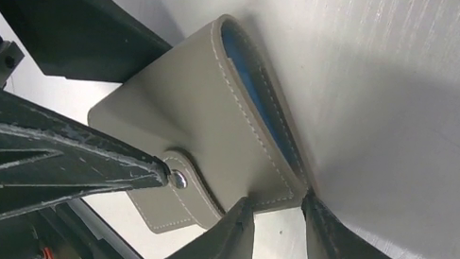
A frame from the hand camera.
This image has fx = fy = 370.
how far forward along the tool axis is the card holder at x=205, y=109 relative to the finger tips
2.2 centimetres.
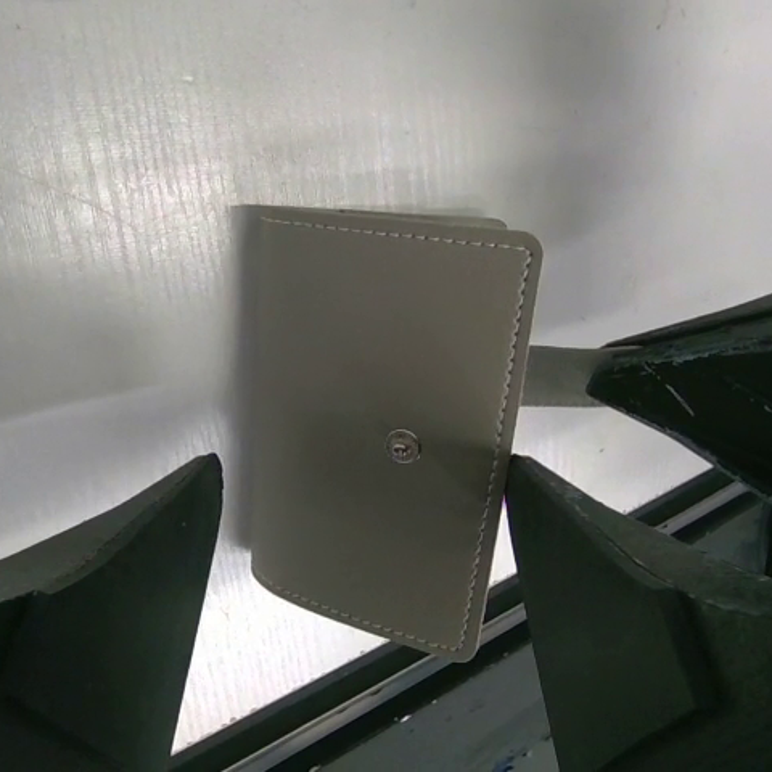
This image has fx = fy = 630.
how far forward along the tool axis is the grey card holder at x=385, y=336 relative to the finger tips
2.4 centimetres.
